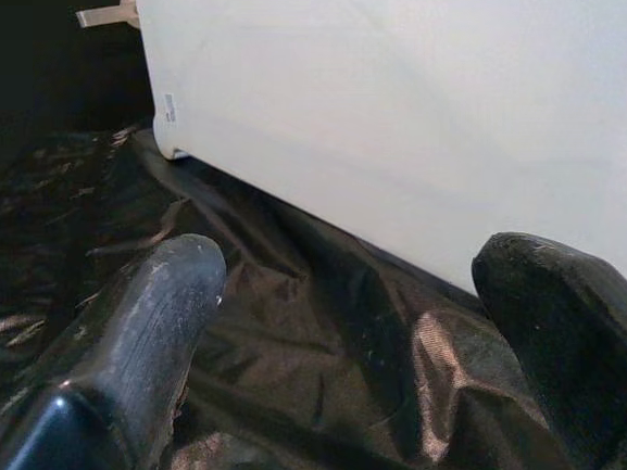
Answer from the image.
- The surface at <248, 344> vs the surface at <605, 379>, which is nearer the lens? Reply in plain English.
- The surface at <605, 379> is nearer the lens.
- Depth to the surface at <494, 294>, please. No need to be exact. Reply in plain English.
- Maybe 0.09 m.
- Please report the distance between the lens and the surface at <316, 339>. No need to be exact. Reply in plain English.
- 0.23 m or so.
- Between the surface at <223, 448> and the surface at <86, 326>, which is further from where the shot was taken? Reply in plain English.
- The surface at <223, 448> lies farther out.
